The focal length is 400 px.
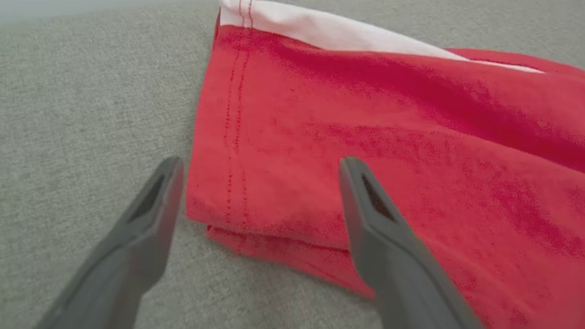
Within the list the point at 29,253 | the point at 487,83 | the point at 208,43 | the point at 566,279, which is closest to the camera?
the point at 29,253

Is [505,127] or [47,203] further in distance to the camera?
[505,127]

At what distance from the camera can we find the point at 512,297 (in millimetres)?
134

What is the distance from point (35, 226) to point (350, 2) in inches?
9.16

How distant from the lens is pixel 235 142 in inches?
5.98

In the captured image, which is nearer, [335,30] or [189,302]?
[189,302]

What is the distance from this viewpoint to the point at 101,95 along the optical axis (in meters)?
0.164

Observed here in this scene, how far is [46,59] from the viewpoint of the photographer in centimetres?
17.2

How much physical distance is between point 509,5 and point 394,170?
24.0 cm

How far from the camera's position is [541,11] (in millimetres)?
319

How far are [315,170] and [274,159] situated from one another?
0.052ft

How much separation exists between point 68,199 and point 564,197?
178 millimetres

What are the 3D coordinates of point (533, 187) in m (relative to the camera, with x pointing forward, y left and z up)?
(0.153, -0.088, -0.008)

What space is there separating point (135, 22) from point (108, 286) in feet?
0.588

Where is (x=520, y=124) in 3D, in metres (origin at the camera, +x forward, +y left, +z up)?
(0.171, -0.094, 0.017)

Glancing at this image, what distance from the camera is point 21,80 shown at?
160 millimetres

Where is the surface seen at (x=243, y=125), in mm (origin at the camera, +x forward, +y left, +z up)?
(159, 21, 16)

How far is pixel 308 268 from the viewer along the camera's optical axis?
5.35 inches

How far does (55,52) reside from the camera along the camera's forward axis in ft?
0.581

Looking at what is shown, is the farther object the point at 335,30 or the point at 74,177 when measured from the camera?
the point at 335,30

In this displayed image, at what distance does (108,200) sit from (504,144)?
0.163m

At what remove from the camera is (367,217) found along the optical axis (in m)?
0.084

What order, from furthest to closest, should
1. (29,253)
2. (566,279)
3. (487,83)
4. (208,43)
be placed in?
(208,43) → (487,83) → (566,279) → (29,253)
